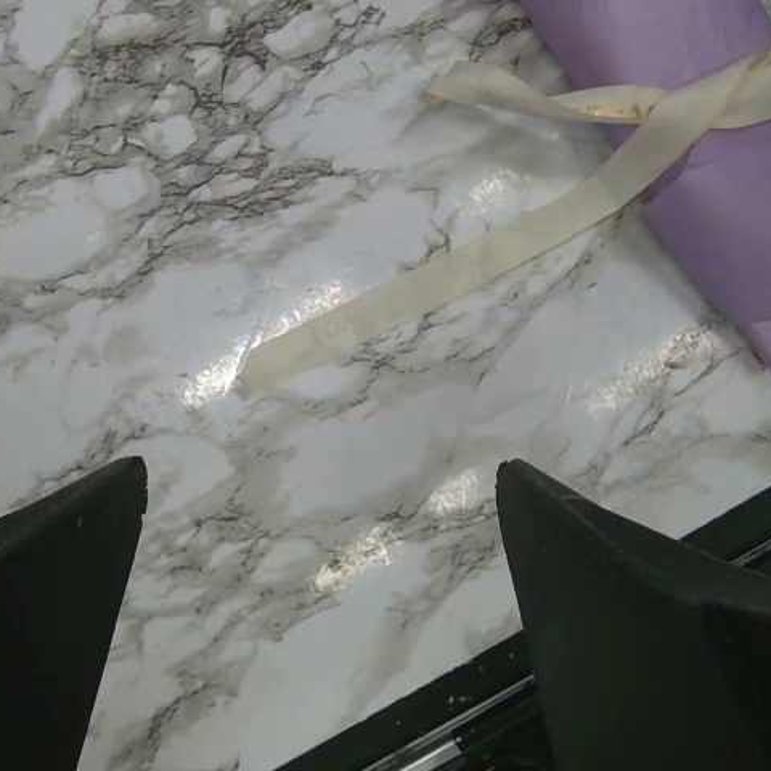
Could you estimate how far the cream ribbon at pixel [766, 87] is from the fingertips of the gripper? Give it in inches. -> Around 11.4 in
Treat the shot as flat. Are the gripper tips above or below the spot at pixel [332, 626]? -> Above
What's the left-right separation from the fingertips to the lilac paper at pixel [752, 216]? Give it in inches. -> 8.1 in to the right
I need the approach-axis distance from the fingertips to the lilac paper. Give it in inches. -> Around 7.1 in
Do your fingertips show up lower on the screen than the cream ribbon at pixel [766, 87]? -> Yes
